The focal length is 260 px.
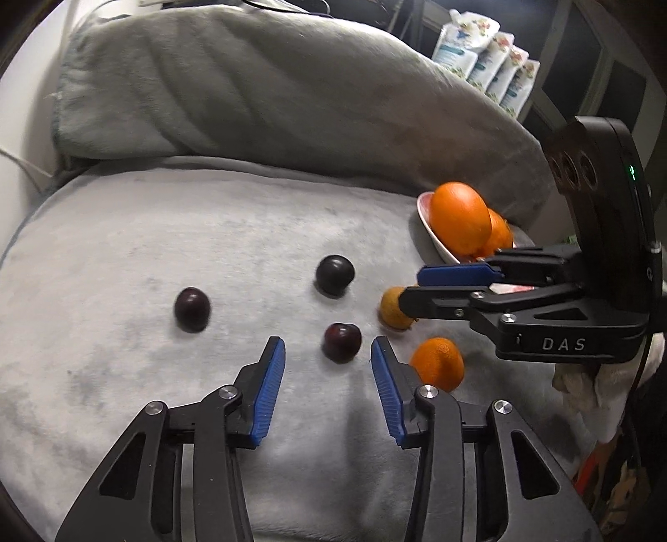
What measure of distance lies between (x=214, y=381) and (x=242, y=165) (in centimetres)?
23.7

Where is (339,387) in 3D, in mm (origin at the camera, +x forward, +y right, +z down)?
(139, 6, 64)

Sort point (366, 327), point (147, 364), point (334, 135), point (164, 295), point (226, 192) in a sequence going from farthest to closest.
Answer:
point (334, 135), point (226, 192), point (366, 327), point (164, 295), point (147, 364)

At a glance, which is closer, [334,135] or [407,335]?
[407,335]

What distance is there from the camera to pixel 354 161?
0.289 meters

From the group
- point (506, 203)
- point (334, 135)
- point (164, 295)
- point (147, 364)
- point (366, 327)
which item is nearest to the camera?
point (147, 364)

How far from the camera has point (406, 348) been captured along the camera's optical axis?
17.1cm

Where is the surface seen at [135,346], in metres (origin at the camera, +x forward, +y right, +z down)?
(0.113, -0.112, 0.040)

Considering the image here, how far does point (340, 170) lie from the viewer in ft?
0.984

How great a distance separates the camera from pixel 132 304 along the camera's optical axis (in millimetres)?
129

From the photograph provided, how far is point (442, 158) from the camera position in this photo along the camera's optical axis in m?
0.301

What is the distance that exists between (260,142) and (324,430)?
276 millimetres

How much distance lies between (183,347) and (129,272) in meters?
0.074

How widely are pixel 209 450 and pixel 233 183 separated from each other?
249 mm

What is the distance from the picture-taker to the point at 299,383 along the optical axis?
134 mm

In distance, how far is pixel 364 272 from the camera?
8.29 inches

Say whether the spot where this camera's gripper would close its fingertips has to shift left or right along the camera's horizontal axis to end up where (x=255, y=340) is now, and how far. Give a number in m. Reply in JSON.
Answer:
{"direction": "left", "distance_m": 0.043}

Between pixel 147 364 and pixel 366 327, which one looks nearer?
pixel 147 364

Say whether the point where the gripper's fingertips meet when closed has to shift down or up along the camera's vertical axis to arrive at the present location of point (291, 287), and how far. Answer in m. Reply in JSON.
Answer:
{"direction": "up", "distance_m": 0.028}

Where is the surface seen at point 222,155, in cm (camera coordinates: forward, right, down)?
(25.4, -12.3, -14.0)

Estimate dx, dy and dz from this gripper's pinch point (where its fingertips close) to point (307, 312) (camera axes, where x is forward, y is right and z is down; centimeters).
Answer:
(3.9, -1.4, -1.1)

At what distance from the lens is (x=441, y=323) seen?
19.6 cm

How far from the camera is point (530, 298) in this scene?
0.303 ft

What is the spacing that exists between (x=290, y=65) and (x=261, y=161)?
0.120m

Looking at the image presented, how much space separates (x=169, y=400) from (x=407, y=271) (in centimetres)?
21.1

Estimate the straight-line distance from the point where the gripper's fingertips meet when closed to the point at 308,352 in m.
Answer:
0.025

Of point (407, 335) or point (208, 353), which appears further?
point (407, 335)
